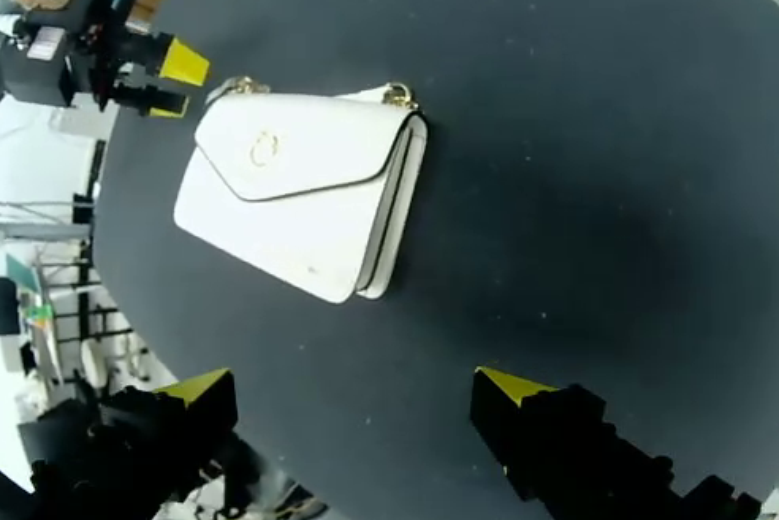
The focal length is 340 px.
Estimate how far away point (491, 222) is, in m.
0.212
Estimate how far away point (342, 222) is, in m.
0.207
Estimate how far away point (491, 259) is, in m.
0.212
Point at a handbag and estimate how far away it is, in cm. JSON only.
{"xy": [298, 184], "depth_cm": 21.7}
